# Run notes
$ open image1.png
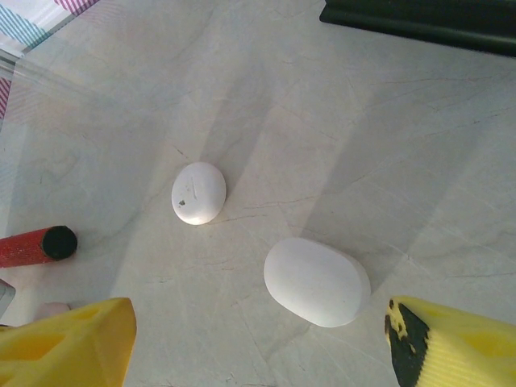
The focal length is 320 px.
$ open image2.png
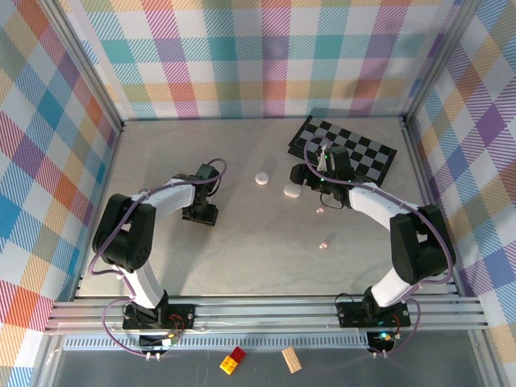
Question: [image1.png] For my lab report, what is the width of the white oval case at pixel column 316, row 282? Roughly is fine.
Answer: approximately 41 mm

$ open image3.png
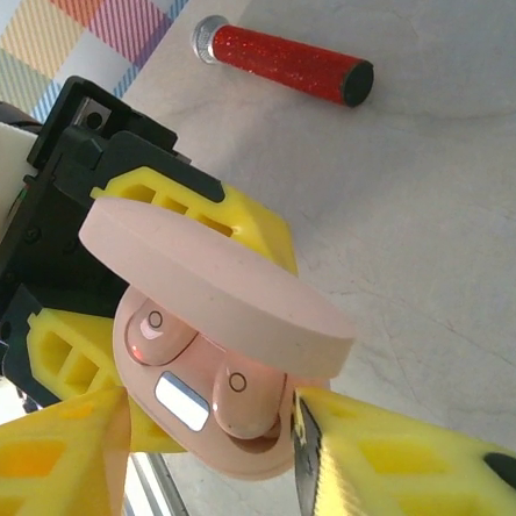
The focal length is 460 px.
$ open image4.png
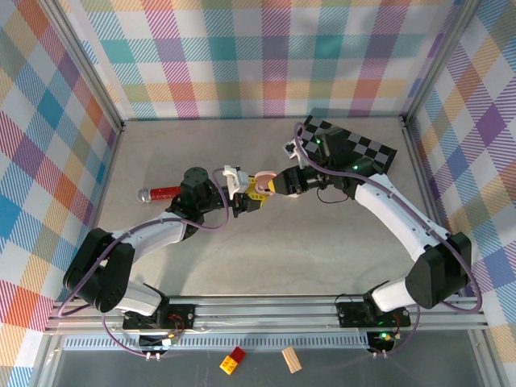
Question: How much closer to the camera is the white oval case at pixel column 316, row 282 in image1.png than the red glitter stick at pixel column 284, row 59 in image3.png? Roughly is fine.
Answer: 246 mm

